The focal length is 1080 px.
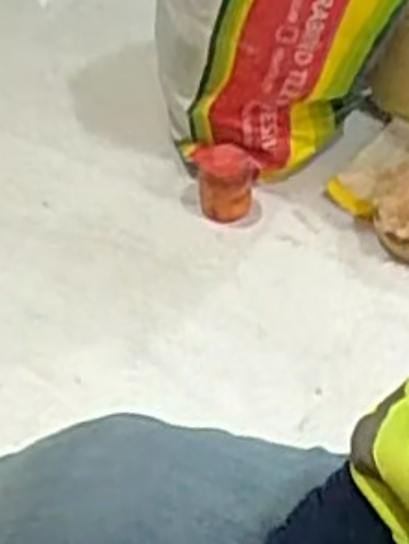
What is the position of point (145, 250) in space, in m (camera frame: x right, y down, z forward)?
(-0.065, -0.023, 1.230)

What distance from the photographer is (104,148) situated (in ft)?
4.356

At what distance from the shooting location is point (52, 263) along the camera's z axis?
3.988ft

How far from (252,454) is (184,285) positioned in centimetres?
74.5

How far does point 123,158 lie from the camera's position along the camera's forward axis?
1.315 metres

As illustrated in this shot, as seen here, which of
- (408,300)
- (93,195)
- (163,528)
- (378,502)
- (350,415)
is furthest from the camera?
(93,195)

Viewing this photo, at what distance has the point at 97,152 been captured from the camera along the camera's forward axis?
4.330ft

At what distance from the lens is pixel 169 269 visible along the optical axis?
1216mm

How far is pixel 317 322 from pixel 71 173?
36.1 cm

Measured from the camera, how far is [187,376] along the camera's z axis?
108.6cm

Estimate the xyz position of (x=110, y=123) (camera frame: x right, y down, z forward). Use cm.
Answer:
(-11.5, -18.3, 136.9)

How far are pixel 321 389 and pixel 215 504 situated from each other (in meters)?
0.646

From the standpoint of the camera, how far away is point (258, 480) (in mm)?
446

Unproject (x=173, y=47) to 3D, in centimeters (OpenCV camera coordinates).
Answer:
(-3.3, -24.2, 119.4)

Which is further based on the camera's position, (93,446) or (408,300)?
(408,300)

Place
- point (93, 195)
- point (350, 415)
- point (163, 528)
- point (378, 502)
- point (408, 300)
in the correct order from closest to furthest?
1. point (378, 502)
2. point (163, 528)
3. point (350, 415)
4. point (408, 300)
5. point (93, 195)

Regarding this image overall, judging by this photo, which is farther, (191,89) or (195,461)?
(191,89)

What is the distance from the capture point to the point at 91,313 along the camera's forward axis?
1.166 metres

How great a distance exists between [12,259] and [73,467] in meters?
0.815

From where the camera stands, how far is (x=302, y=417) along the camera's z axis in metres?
1.045

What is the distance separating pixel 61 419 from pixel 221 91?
1.342 ft

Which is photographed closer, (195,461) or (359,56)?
(195,461)

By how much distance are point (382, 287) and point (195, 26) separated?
0.342 m
